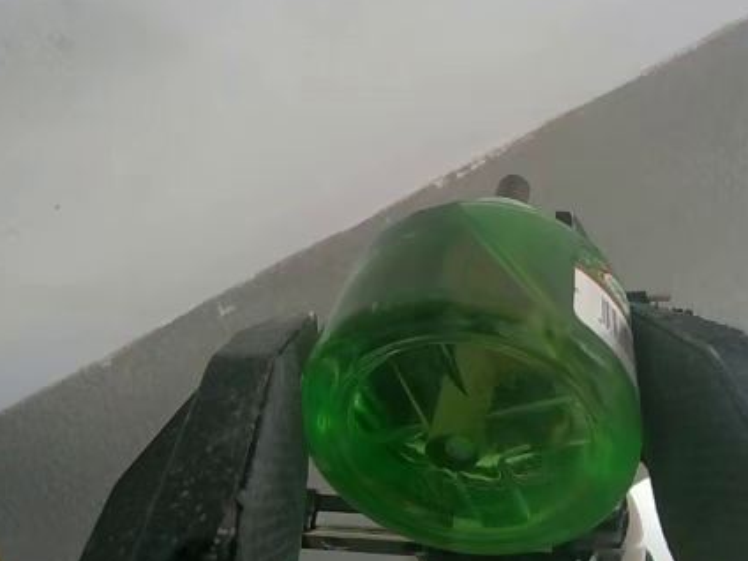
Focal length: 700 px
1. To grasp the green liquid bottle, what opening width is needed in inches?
1.6 inches.
